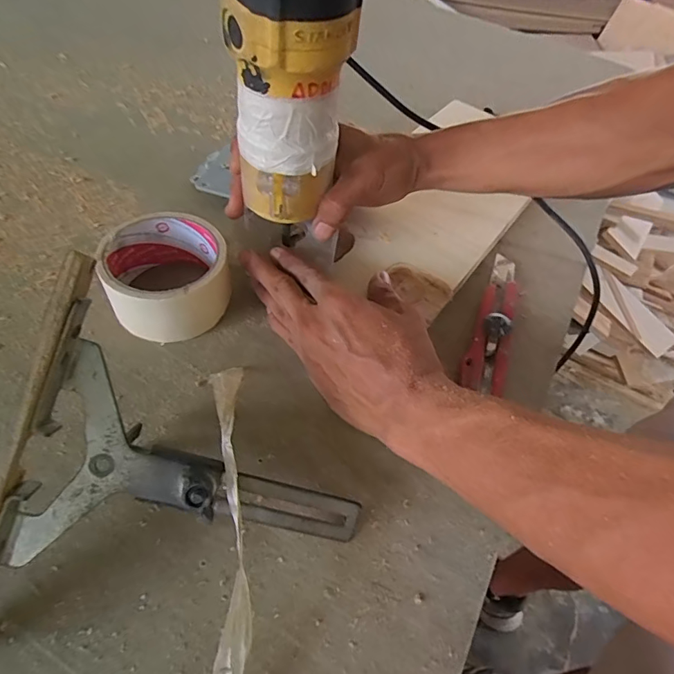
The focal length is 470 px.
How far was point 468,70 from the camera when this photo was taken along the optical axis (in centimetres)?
192.3

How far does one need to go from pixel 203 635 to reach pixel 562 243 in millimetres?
447

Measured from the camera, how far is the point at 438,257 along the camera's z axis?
41.2 centimetres

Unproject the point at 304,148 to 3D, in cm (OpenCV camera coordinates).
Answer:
(-2.2, -12.4, 30.8)

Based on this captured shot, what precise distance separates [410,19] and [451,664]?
223.3 cm

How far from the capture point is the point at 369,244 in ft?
1.351

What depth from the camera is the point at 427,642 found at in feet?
0.830

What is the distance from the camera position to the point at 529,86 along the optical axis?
6.190 feet

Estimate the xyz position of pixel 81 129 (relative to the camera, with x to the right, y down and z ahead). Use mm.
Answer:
(-270, -220, 497)

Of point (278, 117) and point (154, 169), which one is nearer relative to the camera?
point (278, 117)

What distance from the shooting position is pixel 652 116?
325 millimetres

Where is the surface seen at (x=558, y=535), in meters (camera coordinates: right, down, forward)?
(0.086, 0.077, 0.182)

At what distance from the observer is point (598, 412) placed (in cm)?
128.8

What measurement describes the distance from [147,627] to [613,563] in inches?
8.84

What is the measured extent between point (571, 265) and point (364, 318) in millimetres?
262

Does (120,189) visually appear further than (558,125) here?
Yes

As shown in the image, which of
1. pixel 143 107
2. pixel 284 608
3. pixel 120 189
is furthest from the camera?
pixel 143 107

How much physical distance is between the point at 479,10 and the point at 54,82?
1.889 metres

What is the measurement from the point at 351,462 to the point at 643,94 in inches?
12.80

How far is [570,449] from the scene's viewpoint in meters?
0.191

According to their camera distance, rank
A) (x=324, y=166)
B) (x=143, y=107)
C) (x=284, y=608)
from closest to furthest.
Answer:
(x=284, y=608) → (x=324, y=166) → (x=143, y=107)

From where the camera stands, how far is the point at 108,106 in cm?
53.2

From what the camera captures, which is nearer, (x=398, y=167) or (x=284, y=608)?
(x=284, y=608)
